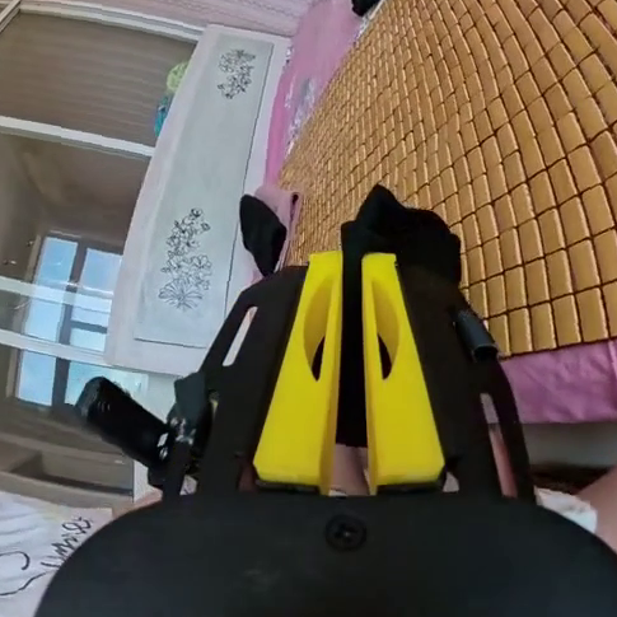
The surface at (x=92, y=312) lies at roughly 1.25 meters from the camera.
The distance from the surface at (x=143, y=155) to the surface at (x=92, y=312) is 0.70 meters.
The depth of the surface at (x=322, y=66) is 0.97 meters.
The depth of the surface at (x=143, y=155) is 1.40 meters.
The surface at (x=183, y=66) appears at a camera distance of 1.56 meters.
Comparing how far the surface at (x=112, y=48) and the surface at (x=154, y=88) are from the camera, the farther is the surface at (x=154, y=88).
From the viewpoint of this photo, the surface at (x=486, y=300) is 0.31 meters away.
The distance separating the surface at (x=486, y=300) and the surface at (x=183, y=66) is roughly 1.97 meters.
